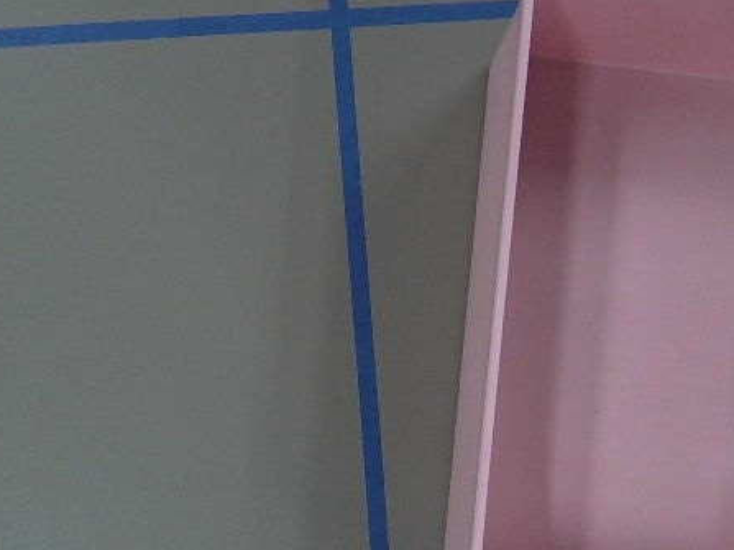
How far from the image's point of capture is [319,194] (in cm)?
41.1

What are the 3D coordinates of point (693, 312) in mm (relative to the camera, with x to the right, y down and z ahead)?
(177, 21, 419)

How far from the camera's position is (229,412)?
406 millimetres

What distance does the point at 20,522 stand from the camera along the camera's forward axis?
0.398 meters

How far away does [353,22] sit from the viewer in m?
0.413

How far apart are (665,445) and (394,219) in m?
0.191

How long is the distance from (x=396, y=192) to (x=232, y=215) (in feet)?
0.292

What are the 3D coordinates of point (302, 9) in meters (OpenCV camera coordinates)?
(-0.035, -0.143, 0.411)

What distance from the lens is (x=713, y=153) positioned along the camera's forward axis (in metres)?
0.421

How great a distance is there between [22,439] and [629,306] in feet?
1.090

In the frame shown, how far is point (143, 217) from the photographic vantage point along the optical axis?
0.404 m

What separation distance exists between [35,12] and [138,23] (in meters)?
0.055

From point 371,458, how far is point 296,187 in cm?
15.1

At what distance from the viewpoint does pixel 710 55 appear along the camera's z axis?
0.397 metres

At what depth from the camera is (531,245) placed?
41.5cm

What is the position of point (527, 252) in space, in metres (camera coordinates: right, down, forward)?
(0.087, -0.012, 0.414)

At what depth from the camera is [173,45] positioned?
1.334 ft

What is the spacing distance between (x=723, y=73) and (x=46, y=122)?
0.363 metres
